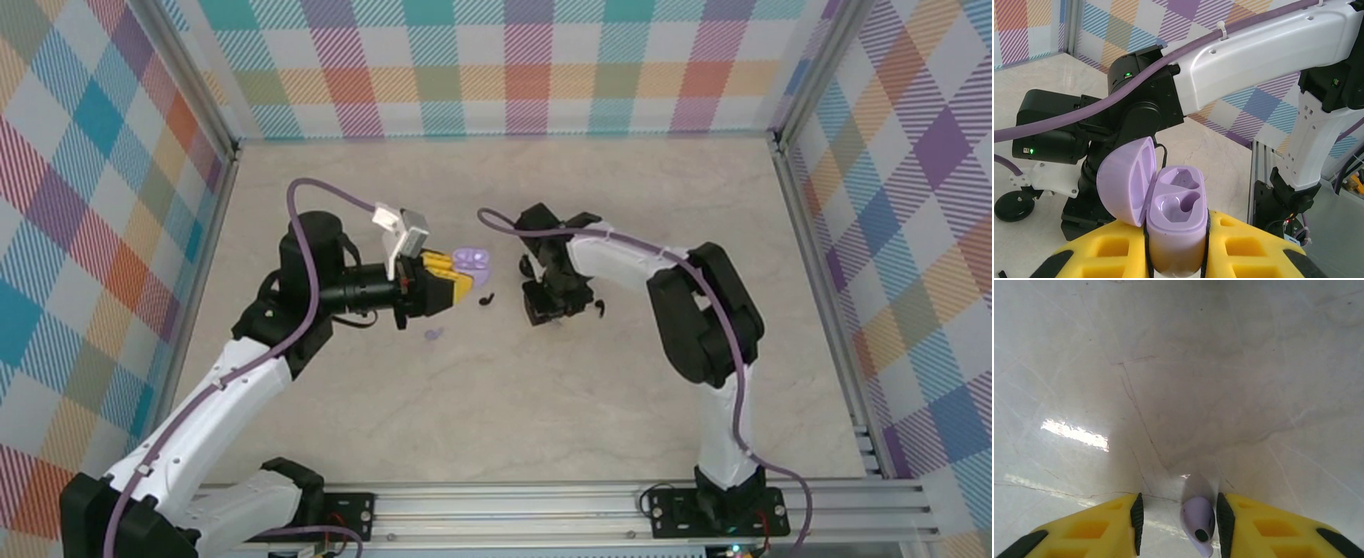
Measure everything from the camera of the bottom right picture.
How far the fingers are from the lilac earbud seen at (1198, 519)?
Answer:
1.1 cm
